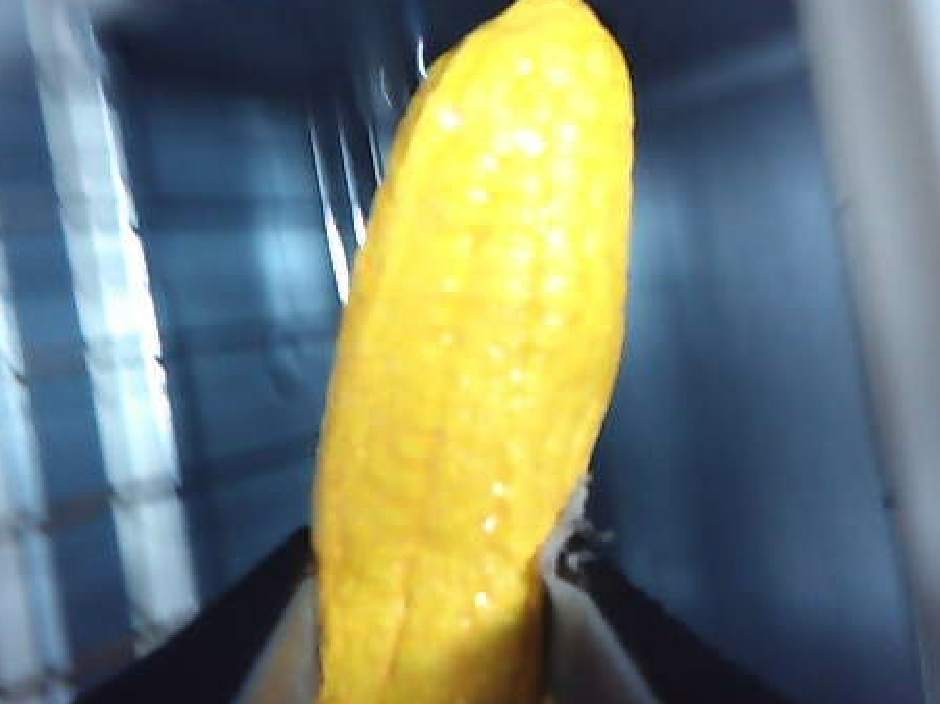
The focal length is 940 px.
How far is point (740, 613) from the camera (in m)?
0.289
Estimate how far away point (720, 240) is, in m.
0.282
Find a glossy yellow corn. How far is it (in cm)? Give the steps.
Pixel: (482, 334)
Opposite edges: (325, 413), (588, 459)
Apparent span = √((588 − 325)² + (459 − 413)²) = 267 px
Actual span ≈ 3.4 cm
Depth = focal length × actual span ÷ apparent span = 940 × 3.4 ÷ 267 = 12.0 cm
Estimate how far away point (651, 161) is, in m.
0.288
